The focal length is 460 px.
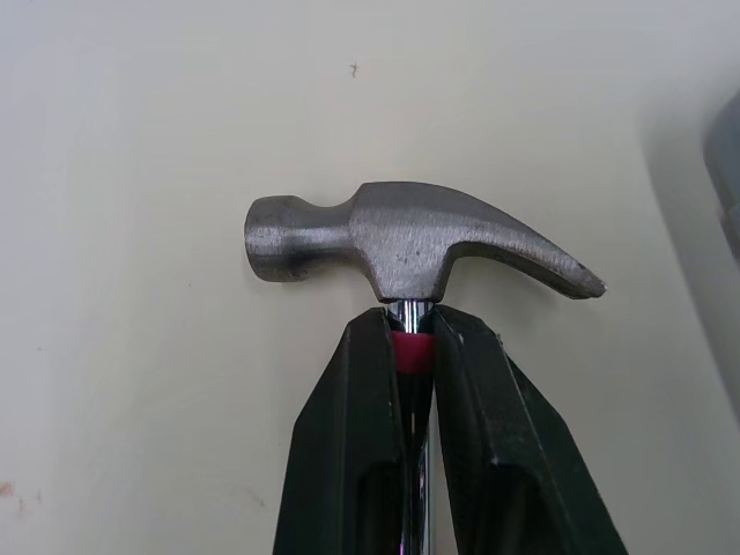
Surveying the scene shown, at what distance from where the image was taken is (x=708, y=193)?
0.355 feet

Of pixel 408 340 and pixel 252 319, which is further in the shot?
pixel 252 319

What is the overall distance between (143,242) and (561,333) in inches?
4.28

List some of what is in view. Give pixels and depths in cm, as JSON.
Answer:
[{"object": "hammer", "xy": [404, 236], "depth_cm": 9.5}]

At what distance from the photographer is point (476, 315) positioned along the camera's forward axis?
0.350ft

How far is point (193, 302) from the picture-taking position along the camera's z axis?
0.115 meters

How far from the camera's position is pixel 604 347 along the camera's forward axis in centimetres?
10.4

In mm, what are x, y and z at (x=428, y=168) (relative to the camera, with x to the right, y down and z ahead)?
(14, -29, 117)

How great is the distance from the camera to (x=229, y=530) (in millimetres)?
102

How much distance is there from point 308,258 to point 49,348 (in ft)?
0.242

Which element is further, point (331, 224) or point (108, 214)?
point (108, 214)

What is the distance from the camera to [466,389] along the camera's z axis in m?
0.069

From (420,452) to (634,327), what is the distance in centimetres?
5.8

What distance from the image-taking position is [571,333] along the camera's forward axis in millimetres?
105

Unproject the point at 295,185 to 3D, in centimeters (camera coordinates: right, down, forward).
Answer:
(-2.1, -2.5, 12.0)

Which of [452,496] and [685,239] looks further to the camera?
[685,239]

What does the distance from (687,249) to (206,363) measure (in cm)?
11.9

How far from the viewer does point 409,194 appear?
9.6cm
